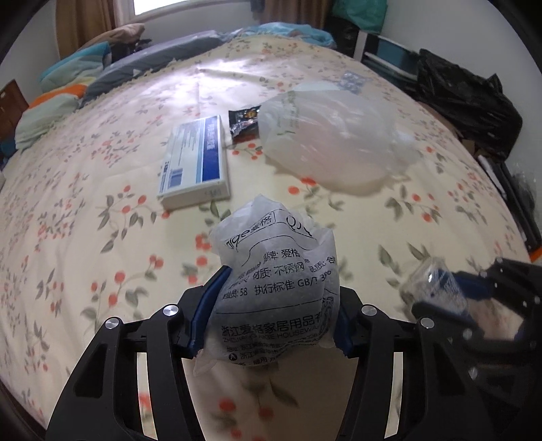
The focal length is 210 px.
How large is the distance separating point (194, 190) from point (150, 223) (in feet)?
0.184

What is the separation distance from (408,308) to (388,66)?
1443mm

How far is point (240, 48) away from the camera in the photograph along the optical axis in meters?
0.508

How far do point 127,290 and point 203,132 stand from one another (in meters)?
0.184

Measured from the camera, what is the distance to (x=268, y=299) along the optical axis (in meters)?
0.071

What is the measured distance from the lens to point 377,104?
150 millimetres

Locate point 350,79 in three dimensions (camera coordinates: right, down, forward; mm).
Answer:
(140, -242, 278)

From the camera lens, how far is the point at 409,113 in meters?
0.326

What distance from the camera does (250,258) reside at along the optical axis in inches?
3.25

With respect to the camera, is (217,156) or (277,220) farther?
(217,156)

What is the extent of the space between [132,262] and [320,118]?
20.2 cm

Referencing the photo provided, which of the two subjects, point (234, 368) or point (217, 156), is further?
point (217, 156)

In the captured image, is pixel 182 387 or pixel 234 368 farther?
pixel 234 368

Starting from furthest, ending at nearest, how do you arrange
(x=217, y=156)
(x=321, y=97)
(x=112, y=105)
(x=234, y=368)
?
(x=112, y=105) > (x=217, y=156) > (x=321, y=97) > (x=234, y=368)

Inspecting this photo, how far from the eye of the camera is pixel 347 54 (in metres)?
1.163

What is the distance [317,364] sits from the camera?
4.39 inches

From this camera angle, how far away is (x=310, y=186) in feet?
0.650

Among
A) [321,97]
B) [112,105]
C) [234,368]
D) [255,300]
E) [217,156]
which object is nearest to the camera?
[255,300]

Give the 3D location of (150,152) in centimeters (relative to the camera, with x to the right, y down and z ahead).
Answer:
(-15.9, -9.3, 23.9)

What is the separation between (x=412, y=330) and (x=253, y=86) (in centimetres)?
42.7

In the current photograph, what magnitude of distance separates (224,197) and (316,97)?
0.395 ft

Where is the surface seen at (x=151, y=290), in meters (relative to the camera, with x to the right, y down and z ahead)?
(-0.093, 0.055, 0.140)

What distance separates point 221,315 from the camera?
0.249 feet
